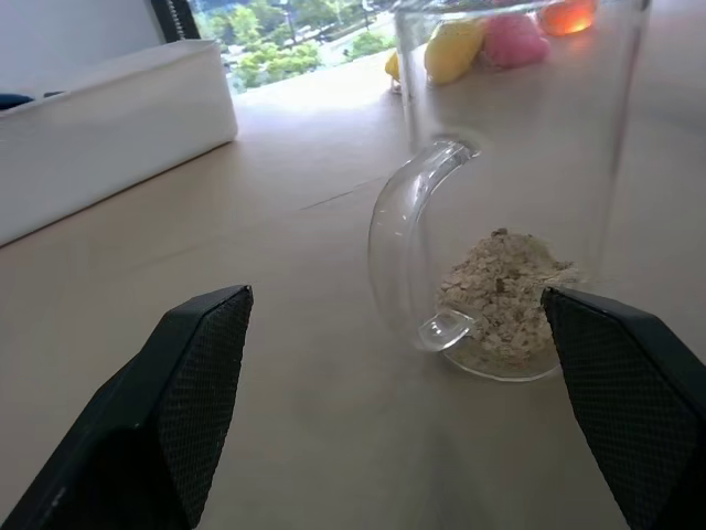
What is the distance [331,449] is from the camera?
11.7 cm

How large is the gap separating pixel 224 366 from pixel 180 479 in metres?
0.022

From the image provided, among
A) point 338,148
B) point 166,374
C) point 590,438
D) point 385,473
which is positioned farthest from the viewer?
point 338,148

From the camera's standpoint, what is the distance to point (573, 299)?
8.9 centimetres

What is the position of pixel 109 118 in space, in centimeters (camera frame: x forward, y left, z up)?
(31.8, 18.5, 10.9)

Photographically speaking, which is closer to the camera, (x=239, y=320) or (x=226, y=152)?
(x=239, y=320)

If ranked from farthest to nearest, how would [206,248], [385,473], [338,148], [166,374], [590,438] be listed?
1. [338,148]
2. [206,248]
3. [385,473]
4. [590,438]
5. [166,374]

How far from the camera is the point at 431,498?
104 mm

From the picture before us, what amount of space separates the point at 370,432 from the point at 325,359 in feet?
0.103

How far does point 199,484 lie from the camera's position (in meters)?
0.068

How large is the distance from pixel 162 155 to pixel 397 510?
1.113ft

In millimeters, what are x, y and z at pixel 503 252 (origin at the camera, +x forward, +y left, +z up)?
(149, -49, 5)

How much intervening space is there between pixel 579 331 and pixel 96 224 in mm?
310

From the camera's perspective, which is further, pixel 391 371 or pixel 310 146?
pixel 310 146

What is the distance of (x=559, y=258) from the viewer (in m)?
0.151

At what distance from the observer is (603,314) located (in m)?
0.078

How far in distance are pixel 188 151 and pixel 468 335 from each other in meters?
0.316

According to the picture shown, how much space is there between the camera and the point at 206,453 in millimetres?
71

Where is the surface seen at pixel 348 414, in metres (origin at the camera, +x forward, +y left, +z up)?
(0.127, 0.003, -0.043)

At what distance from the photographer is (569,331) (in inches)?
3.58

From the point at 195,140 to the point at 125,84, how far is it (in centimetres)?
6.8

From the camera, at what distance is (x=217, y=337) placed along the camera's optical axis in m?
0.078

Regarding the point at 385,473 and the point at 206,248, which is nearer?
the point at 385,473
